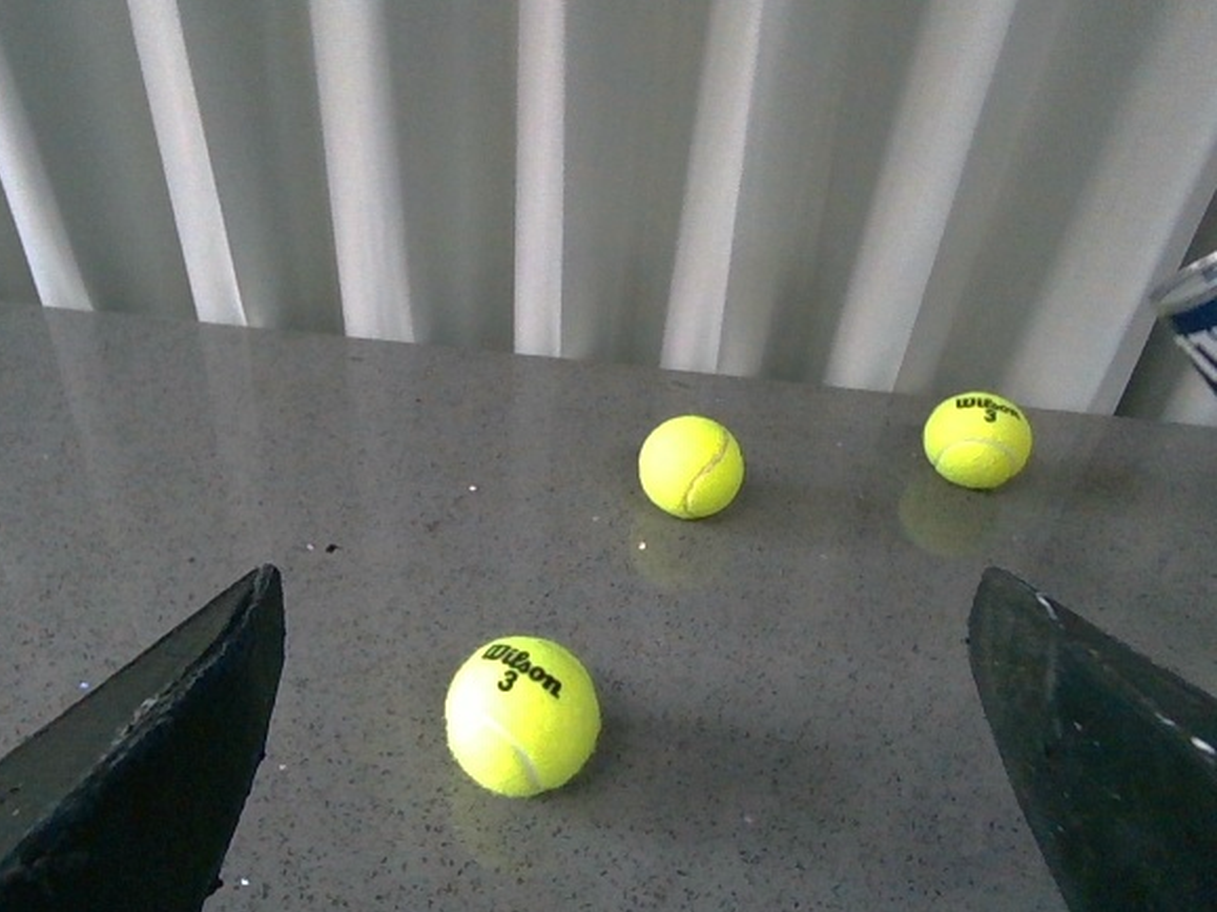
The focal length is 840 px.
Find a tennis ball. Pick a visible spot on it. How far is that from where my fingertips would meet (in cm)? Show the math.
Where the fingertips would meet: pixel (617, 603), depth ≈ 10.2 cm
Tennis ball: pixel (522, 715), depth ≈ 34.3 cm
Forward = object depth - fingertip depth = 34.3 - 10.2 = 24.1 cm
Right of the fingertips ≈ -1.8 cm
Down from the fingertips ≈ 9.7 cm
Straight-line distance = sqrt(forward^2 + right^2 + down^2) = sqrt(24.1^2 + (-1.8)^2 + 9.7^2) = 26.0 cm
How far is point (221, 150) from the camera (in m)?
0.681
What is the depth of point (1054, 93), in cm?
58.6
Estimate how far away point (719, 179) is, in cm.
64.1
